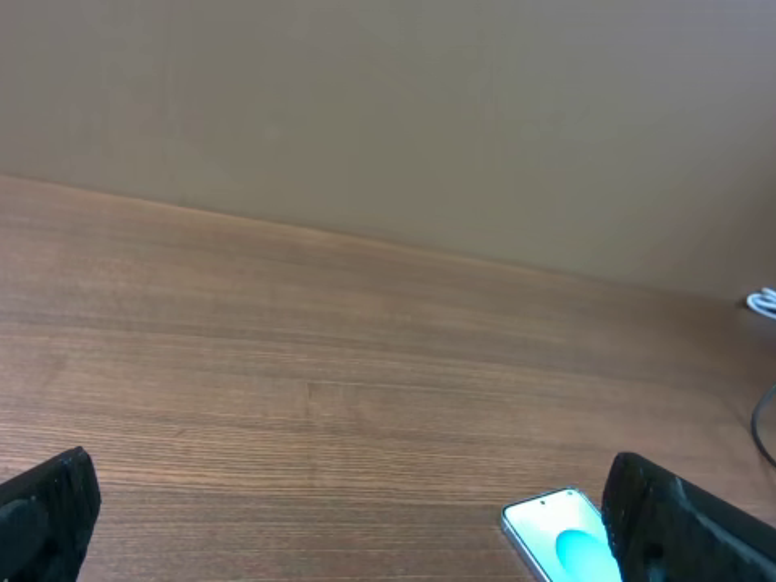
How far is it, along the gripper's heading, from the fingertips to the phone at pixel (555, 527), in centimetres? Approx. 15.5 centimetres.
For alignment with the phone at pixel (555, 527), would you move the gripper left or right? Right.
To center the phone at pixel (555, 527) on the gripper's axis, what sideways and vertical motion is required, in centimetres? 12.1 centimetres right; 20.0 centimetres down.
